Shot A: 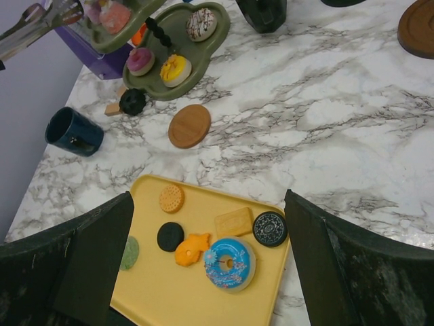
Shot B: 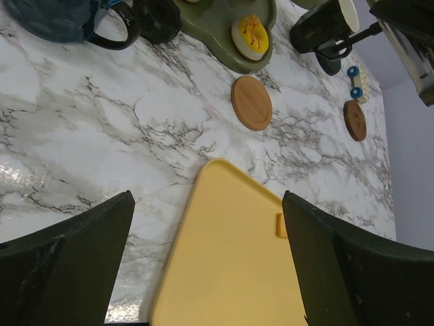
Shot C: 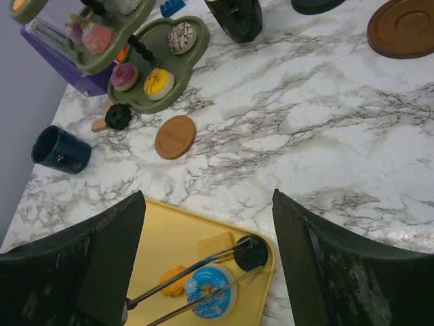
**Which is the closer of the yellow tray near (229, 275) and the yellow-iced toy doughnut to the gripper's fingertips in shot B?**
yellow tray

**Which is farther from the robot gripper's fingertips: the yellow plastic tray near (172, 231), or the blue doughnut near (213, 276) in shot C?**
yellow plastic tray

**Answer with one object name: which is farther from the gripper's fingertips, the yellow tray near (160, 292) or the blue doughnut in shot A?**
yellow tray

